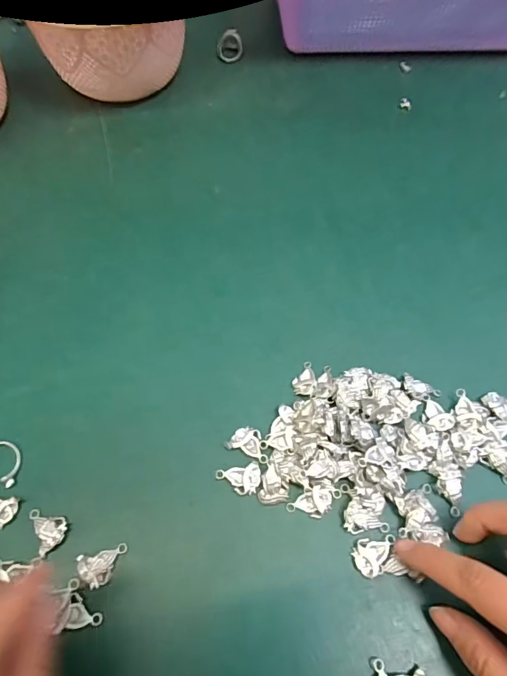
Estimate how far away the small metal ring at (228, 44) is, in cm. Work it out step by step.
Opposite edges: (230, 28), (230, 64)
Actual size ≈ 3.4 cm
Size in the image = 64 − 28 = 36 px
Focal length ≈ 440 px
Depth = focal length × actual size / size in the image = 440 × 3.4 / 36 = 41.6 cm
